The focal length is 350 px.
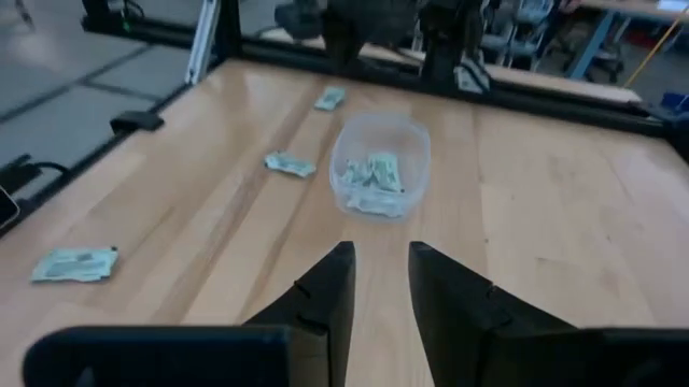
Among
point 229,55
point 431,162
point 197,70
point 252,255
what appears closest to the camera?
point 252,255

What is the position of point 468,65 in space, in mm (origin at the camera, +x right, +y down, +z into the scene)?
(192, -206, 544)

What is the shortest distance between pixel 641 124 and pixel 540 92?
0.150 meters

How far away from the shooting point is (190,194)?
354mm

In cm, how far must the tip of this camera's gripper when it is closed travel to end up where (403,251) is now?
22.3

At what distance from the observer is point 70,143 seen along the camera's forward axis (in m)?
1.770

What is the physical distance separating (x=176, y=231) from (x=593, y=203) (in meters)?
0.453

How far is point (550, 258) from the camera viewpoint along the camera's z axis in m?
0.335

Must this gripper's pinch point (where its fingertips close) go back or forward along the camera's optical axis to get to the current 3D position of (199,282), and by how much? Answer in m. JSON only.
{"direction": "forward", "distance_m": 0.172}

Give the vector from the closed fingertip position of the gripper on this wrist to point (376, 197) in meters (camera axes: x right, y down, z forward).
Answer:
(0.018, -0.017, 0.227)

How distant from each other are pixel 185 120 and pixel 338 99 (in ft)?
0.710

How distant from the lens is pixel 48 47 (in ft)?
8.471

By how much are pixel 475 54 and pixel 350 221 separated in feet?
1.178

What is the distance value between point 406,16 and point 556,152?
0.282 metres

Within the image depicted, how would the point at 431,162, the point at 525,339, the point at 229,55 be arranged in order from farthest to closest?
the point at 229,55
the point at 431,162
the point at 525,339

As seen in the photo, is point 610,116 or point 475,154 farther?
point 610,116

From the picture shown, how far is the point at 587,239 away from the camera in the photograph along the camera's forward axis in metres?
0.359

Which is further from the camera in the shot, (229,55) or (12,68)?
(12,68)

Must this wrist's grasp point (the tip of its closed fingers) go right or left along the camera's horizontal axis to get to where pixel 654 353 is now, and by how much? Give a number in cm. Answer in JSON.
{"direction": "right", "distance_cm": 2.0}

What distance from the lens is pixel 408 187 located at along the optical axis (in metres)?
0.390

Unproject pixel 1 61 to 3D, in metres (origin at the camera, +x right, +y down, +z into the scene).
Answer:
(-2.343, -0.912, 2.354)

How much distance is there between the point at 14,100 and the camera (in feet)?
6.648

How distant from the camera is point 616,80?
2.607 metres

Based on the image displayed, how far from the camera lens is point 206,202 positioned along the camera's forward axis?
1.140ft

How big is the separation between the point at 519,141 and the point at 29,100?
2.665m

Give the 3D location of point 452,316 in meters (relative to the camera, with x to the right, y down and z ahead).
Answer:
(0.022, 0.025, 0.071)
